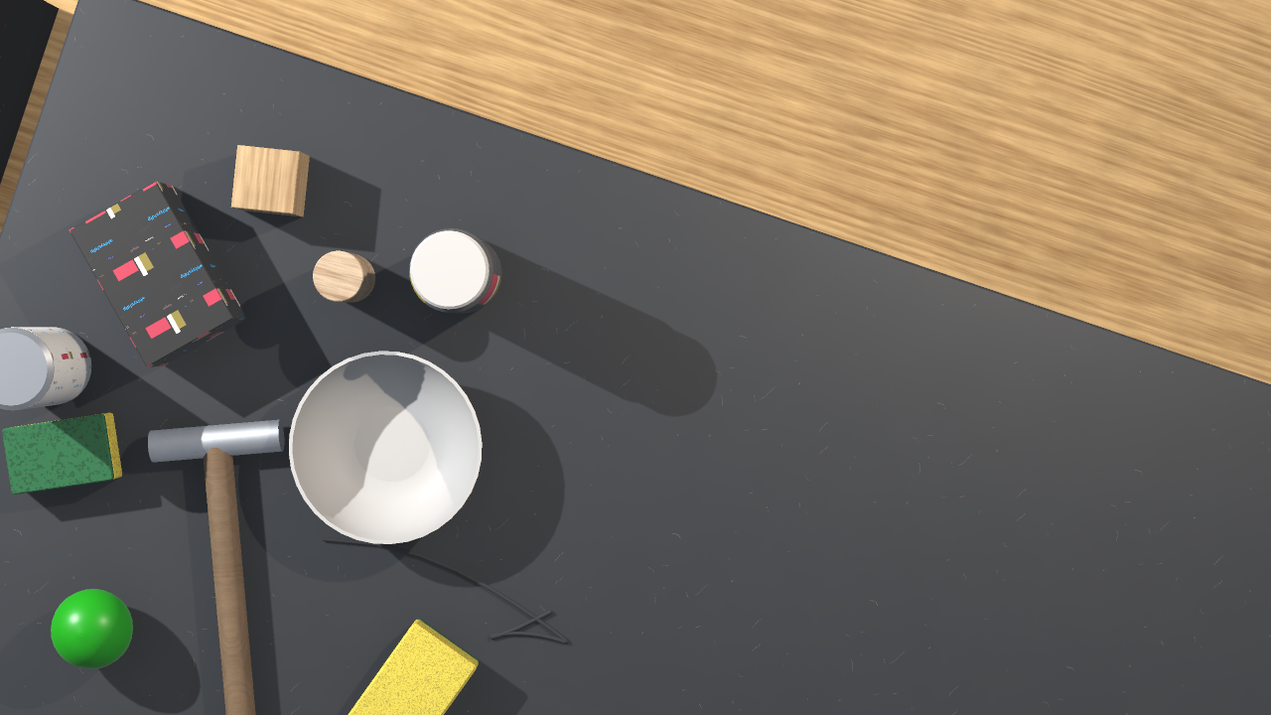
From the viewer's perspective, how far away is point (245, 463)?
1.765 meters

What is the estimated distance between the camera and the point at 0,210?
8.135 feet

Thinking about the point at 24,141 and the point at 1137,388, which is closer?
the point at 1137,388

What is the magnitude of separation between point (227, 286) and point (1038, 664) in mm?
760

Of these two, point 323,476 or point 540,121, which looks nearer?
point 323,476

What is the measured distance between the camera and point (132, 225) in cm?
169.8

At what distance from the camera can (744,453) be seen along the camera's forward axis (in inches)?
69.44

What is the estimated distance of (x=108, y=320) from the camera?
1.763 metres

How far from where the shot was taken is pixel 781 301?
69.35 inches

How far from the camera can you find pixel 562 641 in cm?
176.3

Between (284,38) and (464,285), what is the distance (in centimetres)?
94.7

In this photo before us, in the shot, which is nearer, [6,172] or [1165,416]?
[1165,416]

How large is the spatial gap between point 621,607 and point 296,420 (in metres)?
0.317

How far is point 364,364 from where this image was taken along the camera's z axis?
5.681ft

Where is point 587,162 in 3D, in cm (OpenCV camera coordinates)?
(-4.1, -16.6, 176.0)

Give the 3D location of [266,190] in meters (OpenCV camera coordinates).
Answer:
(-0.304, -0.138, 1.709)

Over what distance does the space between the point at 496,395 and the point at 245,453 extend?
0.711 feet
